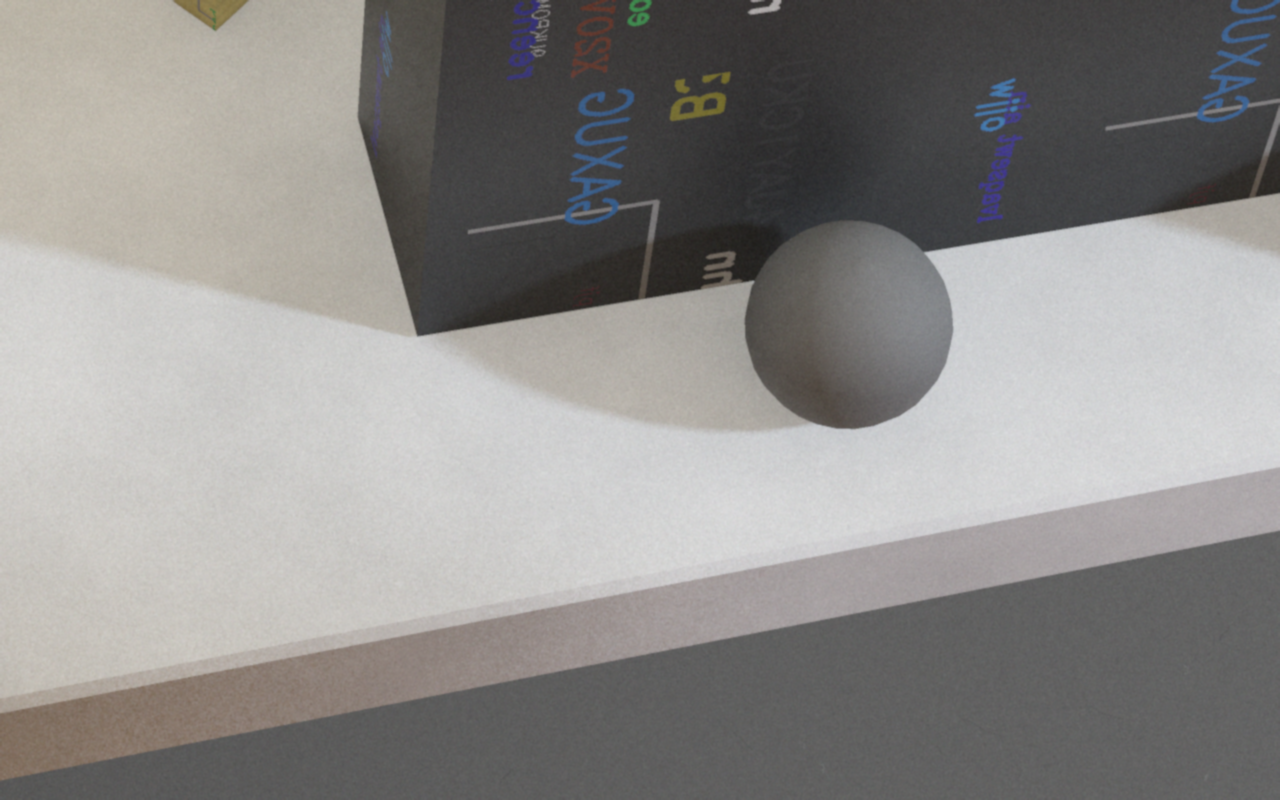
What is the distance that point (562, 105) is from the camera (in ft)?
2.972

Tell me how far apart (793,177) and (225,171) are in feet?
0.380

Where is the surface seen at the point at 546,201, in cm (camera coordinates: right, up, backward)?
(-1.8, 3.7, -93.2)

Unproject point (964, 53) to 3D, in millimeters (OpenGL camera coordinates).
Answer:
(61, 65, -925)

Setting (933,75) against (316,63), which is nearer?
(933,75)

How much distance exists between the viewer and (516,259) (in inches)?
37.24

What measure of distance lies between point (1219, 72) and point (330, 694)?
0.681 ft

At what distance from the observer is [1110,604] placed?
1914 mm

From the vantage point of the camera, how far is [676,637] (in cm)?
95.8

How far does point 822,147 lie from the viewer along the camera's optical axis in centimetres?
94.0

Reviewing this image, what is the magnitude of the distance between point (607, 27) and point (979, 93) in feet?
0.282

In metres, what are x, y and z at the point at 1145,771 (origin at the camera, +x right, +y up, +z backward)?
(0.191, -0.141, -1.876)

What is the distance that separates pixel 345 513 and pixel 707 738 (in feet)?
3.079

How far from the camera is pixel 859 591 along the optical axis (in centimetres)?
96.2

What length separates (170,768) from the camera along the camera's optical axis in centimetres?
184.1

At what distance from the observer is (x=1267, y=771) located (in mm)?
1880

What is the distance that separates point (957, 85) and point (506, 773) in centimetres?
94.7

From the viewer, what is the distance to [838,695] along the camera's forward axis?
188.2 centimetres

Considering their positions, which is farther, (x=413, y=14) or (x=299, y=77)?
(x=299, y=77)

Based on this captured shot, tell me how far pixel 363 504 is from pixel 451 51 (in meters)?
0.102

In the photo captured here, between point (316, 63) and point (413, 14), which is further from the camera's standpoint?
point (316, 63)
